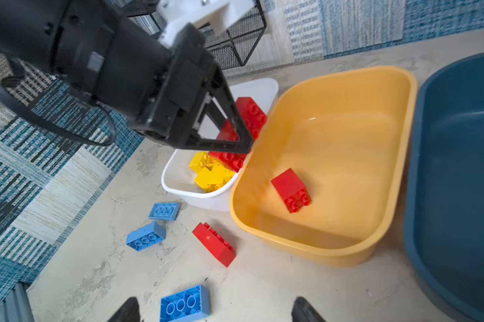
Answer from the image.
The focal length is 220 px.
**Question:** If the blue brick seen at x=164, y=212 were slid sideways to the nearer side edge of the photo, which edge would it reach, right or left? Return JSON.
**Answer:** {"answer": "left"}

**Question:** Suppose the arm on whichever side of the frame is closer handles the blue brick seen at x=164, y=212. Is that the left-side arm? Return JSON.
**Answer:** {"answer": "yes"}

**Question:** If you crop this photo from the bottom edge upward, is the blue lego seen at x=185, y=306 the last of the two to be cut away, compared with the red lego seen at x=211, y=240? Return JSON.
**Answer:** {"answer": "no"}

**Question:** Treating the image as a 2D array with row 0 at the bottom, is the blue lego seen at x=185, y=306 in a lower-numbered row than the red lego seen at x=211, y=240? Return JSON.
**Answer:** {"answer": "yes"}

